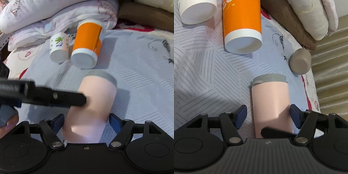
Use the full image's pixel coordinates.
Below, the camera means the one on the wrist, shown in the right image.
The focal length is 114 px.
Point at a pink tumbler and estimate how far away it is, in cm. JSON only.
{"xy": [271, 102], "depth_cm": 15.4}
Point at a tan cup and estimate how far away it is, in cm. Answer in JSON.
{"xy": [300, 61], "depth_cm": 36.3}
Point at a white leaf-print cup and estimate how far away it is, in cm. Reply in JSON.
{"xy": [197, 3], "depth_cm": 8.7}
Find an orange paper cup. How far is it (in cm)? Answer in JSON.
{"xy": [241, 20], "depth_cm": 14.5}
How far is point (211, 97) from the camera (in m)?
0.130
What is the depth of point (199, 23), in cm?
13.0
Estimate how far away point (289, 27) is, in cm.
54.6
